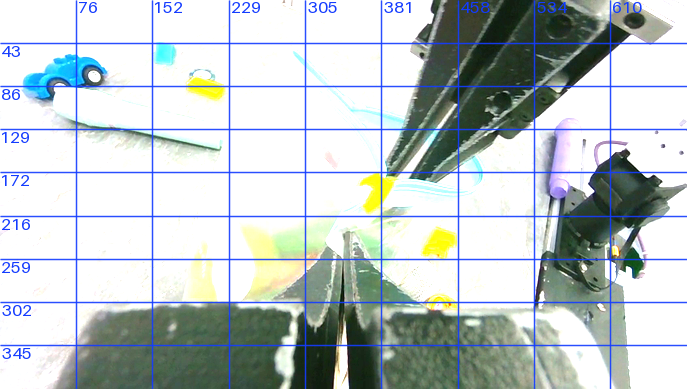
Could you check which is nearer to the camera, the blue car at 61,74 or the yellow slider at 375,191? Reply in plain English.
Depth-wise, of the blue car at 61,74 and the yellow slider at 375,191, the nearer is the yellow slider.
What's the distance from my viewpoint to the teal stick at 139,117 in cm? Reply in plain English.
The camera sees the teal stick at 139,117 at a depth of 44.5 cm.
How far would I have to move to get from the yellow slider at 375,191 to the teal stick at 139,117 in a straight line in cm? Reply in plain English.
As the crow flies, the yellow slider at 375,191 to the teal stick at 139,117 is 42.8 cm.
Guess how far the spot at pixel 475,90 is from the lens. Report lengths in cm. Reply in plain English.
From the viewpoint of this photo, the spot at pixel 475,90 is 13.8 cm away.
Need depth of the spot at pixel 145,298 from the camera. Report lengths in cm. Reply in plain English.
The spot at pixel 145,298 is at a depth of 33.6 cm.
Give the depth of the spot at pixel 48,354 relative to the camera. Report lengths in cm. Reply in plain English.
Looking through the camera, the spot at pixel 48,354 is about 29.0 cm away.
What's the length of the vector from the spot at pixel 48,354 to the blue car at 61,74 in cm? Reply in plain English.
From the spot at pixel 48,354 to the blue car at 61,74 it is 37.2 cm.
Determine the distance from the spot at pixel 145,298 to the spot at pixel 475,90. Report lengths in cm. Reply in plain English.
A string stretched from the spot at pixel 145,298 to the spot at pixel 475,90 would measure 34.7 cm.
